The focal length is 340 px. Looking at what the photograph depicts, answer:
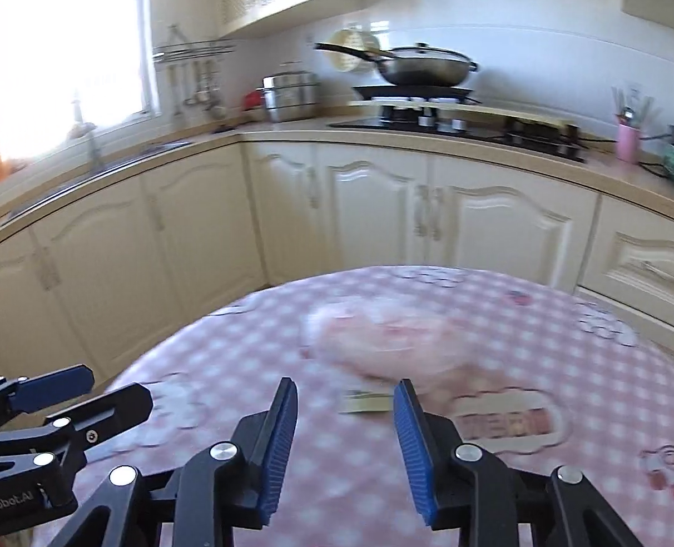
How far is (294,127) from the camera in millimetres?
1144

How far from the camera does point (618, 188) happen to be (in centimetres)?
48.6

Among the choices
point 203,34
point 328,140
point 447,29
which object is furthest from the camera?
point 203,34

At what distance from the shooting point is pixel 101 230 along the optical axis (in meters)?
0.951

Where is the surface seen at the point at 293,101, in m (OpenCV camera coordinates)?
(-0.202, -0.799, 1.440)

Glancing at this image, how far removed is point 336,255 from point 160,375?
93.8cm

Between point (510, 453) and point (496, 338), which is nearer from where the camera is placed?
point (510, 453)

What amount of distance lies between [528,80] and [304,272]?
3.732ft

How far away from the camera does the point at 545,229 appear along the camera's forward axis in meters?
0.644

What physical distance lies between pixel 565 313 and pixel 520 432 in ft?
0.528

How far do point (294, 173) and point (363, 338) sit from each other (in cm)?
101.7

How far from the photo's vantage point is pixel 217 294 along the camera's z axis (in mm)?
1405

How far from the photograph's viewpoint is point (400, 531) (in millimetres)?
145

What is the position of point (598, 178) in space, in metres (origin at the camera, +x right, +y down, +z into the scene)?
(0.508, -0.201, 0.512)

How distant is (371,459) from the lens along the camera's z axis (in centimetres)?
18.9

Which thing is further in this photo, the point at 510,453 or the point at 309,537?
the point at 510,453

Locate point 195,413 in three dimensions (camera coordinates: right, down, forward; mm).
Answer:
(-108, 104, 227)

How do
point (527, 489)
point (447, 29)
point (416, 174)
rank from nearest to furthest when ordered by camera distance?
point (527, 489)
point (416, 174)
point (447, 29)

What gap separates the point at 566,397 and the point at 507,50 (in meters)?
1.240

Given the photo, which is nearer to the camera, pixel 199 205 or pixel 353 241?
pixel 353 241

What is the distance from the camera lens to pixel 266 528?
15.1cm

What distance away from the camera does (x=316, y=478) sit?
180mm

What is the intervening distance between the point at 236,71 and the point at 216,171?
869mm
